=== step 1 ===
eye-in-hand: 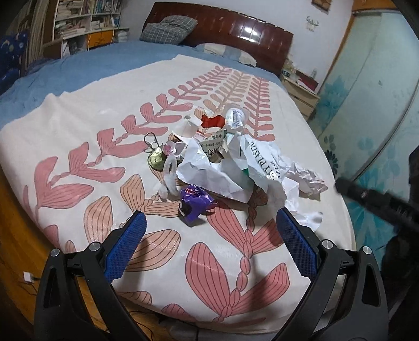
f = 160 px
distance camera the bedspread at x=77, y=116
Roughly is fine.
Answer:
253 millimeters
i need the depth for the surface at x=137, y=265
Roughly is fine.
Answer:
115 millimeters
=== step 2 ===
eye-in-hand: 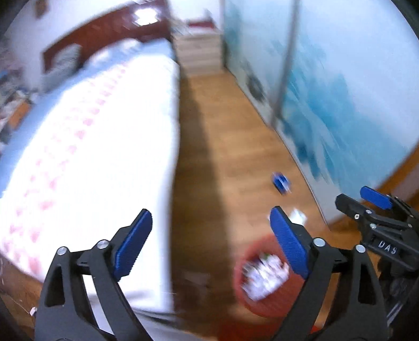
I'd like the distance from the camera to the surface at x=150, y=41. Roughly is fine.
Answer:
1277 millimeters
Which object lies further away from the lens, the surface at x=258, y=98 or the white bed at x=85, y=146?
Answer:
The surface at x=258, y=98
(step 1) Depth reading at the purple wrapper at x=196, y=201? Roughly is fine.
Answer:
155 millimeters
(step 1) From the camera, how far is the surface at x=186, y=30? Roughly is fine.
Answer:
1285 millimeters
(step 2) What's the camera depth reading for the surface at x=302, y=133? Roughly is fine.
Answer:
775 millimeters
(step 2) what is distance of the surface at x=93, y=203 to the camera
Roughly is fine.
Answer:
221 millimeters
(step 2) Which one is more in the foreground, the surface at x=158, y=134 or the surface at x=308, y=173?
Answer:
The surface at x=158, y=134
